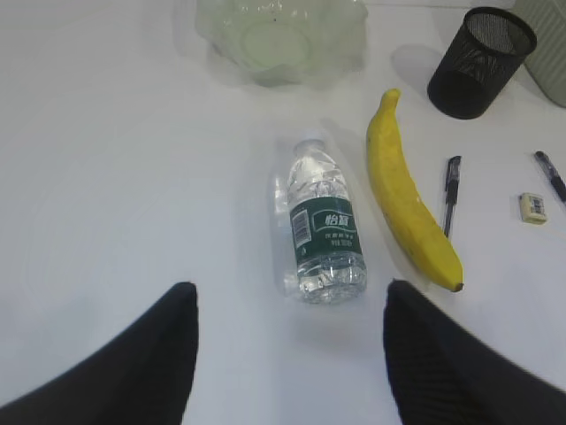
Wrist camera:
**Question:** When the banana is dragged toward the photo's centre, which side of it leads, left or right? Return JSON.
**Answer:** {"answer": "left"}

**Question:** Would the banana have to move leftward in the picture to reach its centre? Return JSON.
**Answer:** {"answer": "yes"}

